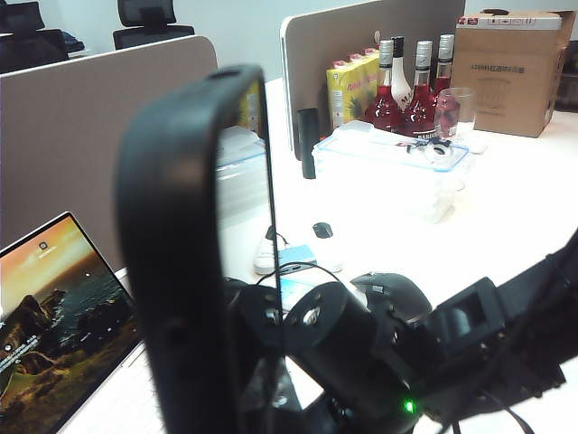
* **camera range to point 443,175:** 71 cm
* **camera-to-point 442,342 distance:** 28 cm
* **point 350,356 ↔ point 312,268 distance:** 42 cm
* **closer: point 512,115 or point 79,139:** point 79,139
